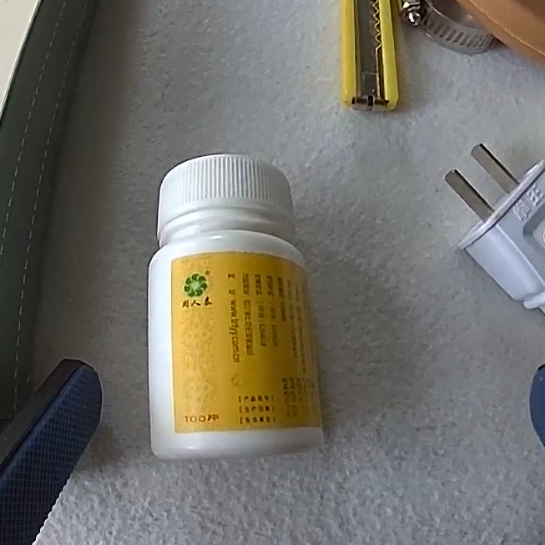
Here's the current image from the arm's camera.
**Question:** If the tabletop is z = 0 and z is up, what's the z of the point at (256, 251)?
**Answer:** 3.4 cm

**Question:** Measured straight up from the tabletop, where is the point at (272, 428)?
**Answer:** 3.6 cm

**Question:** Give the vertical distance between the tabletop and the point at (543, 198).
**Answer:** 1.7 cm

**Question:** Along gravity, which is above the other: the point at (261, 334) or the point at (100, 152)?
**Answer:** The point at (261, 334)

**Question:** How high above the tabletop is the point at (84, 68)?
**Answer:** 0.0 cm

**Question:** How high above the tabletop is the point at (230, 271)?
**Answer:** 3.6 cm

